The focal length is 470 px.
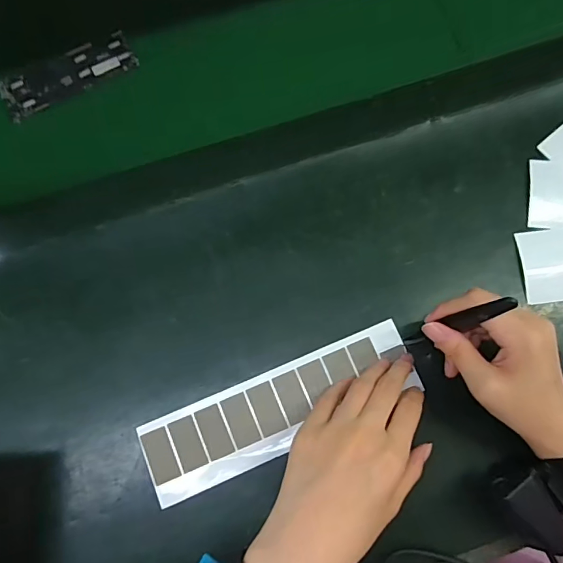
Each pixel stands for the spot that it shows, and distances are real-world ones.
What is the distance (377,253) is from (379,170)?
0.236ft

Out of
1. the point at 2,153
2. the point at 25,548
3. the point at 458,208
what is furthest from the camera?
the point at 2,153

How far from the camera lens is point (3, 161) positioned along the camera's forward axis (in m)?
0.43

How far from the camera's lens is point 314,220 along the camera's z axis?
1.313ft

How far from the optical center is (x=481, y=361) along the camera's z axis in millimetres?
299

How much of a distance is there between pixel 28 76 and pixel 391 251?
1.189 ft

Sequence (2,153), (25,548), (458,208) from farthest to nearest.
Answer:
(2,153), (458,208), (25,548)

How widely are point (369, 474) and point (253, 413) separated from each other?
11.5 cm

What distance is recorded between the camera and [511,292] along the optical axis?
372 mm

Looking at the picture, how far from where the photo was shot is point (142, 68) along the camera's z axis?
0.46 metres

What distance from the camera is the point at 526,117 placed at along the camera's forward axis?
0.41 metres

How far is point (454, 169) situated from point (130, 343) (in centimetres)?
30.8

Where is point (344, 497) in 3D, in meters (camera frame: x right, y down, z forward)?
(0.038, 0.131, 0.270)

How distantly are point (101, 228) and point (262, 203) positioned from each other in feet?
0.44

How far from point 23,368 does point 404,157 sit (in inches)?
14.02

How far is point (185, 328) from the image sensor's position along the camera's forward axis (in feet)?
1.26

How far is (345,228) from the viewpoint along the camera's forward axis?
400mm

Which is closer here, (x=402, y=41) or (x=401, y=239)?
(x=401, y=239)

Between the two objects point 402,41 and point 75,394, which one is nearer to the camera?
point 75,394

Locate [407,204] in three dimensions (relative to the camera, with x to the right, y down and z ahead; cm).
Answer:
(11.0, -6.5, 39.9)

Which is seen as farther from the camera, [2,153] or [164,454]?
[2,153]

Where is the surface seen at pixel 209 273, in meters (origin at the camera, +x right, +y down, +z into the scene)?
(-0.058, -0.005, 0.393)

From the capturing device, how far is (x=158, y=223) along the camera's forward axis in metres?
0.41
